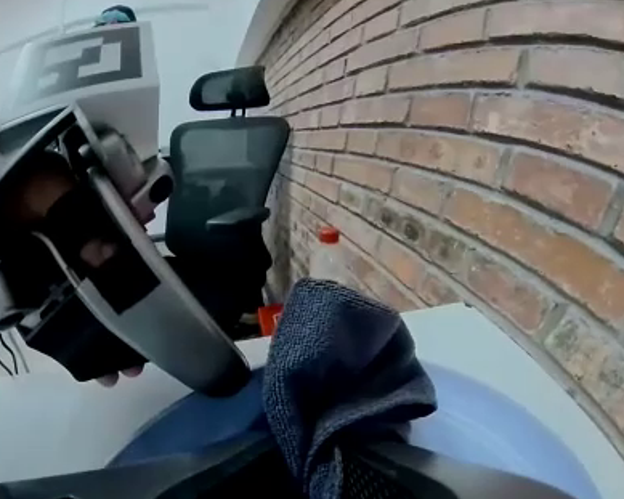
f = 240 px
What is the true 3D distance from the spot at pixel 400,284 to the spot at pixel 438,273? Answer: 83 millimeters
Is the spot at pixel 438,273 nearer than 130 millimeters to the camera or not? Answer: No
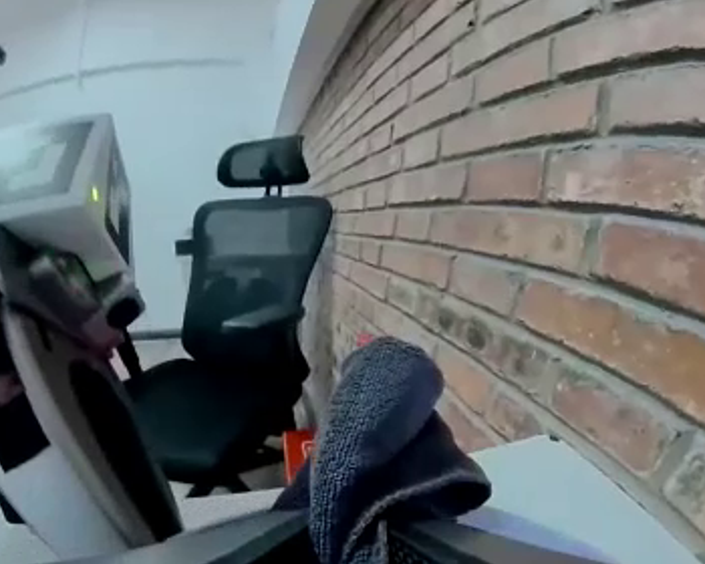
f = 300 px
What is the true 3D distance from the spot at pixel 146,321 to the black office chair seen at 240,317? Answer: 2162 millimeters
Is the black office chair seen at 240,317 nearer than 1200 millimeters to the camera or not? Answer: Yes
